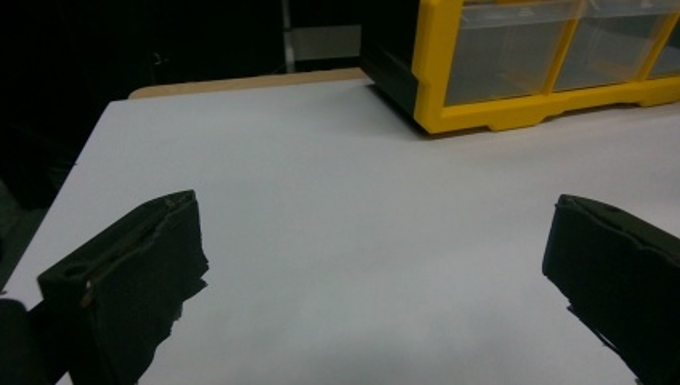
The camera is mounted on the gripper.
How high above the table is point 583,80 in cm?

Its height is 3.4 cm.

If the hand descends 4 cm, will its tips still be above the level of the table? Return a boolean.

True.

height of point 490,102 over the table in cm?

It's 2.5 cm up.

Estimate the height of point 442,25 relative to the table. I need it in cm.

Its height is 9.5 cm.

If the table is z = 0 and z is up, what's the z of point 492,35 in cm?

Its height is 8.2 cm.

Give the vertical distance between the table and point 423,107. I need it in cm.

Its height is 3.2 cm.

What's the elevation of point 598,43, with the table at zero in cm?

Its height is 6.8 cm.

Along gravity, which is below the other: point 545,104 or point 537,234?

Point 537,234 is lower.

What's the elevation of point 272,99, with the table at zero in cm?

Its height is 0.0 cm.

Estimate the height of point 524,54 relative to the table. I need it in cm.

Its height is 6.5 cm.

